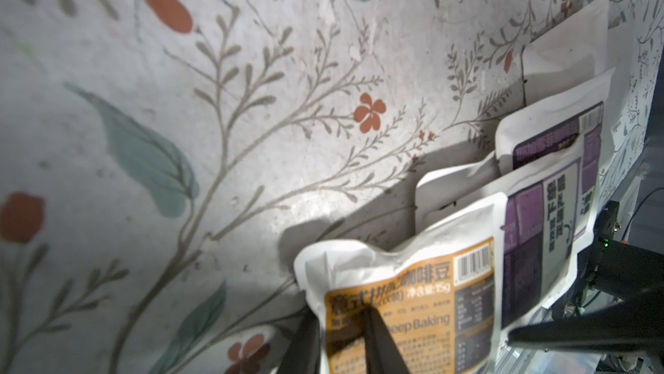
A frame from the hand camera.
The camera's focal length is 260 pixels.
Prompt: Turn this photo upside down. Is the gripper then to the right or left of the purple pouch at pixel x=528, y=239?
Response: right

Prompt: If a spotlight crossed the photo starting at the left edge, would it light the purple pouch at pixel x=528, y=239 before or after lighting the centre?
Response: after

